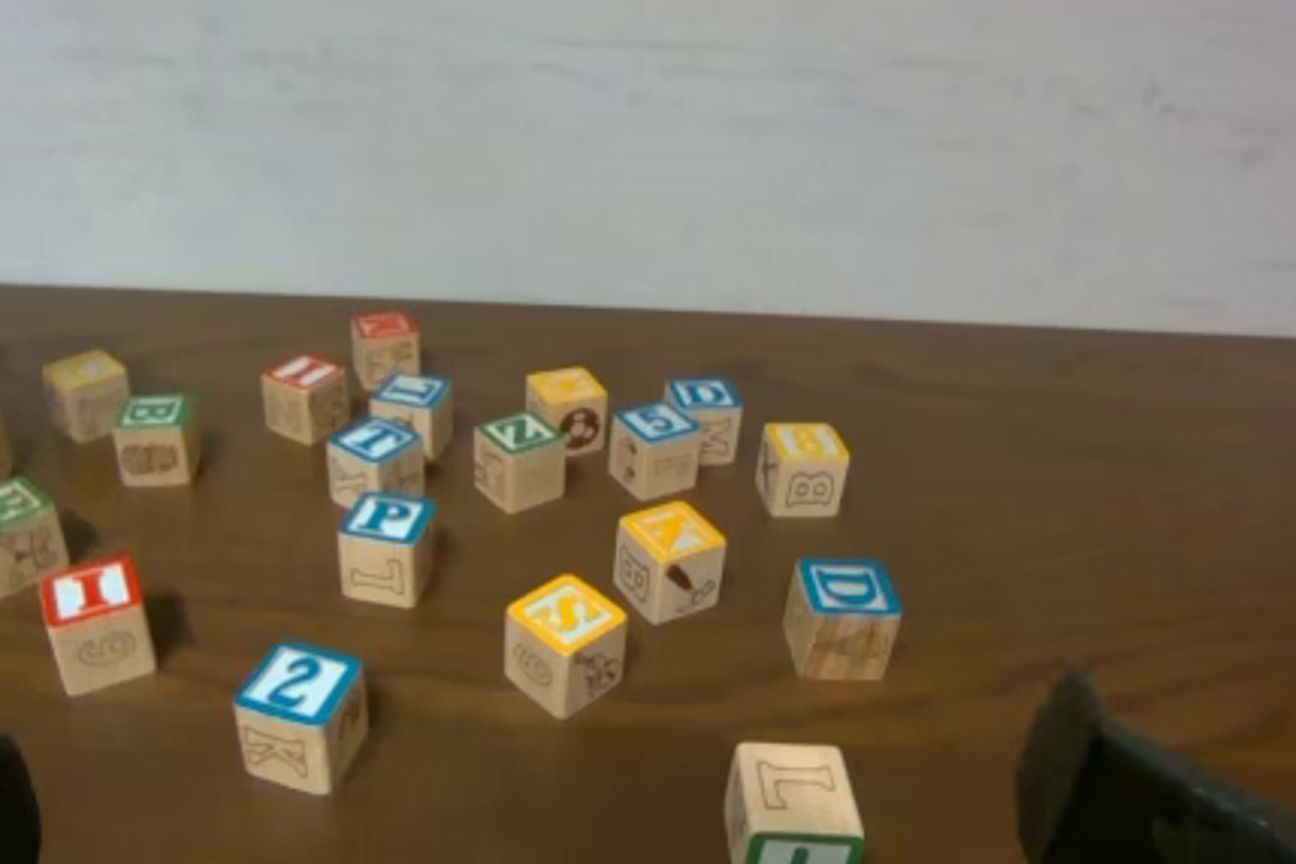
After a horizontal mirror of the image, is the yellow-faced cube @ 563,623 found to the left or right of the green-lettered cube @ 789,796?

Right.

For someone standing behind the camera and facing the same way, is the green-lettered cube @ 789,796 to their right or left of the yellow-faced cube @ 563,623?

Right.

